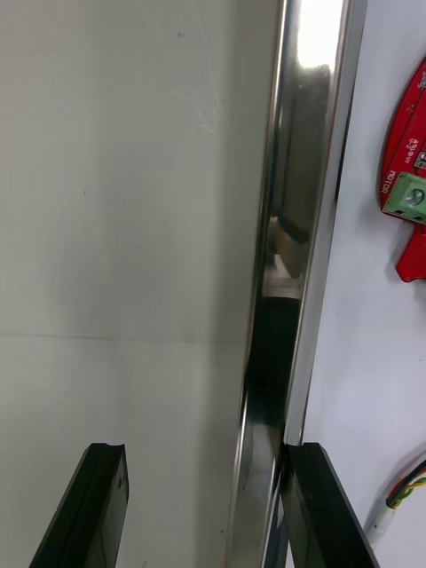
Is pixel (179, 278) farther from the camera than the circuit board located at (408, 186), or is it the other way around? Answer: Pixel (179, 278)
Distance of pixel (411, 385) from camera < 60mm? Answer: No
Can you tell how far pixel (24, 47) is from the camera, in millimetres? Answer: 94mm
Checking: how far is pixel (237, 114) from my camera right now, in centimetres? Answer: 9.4cm
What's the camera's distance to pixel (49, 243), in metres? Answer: 0.112m
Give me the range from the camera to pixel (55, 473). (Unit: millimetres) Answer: 149mm
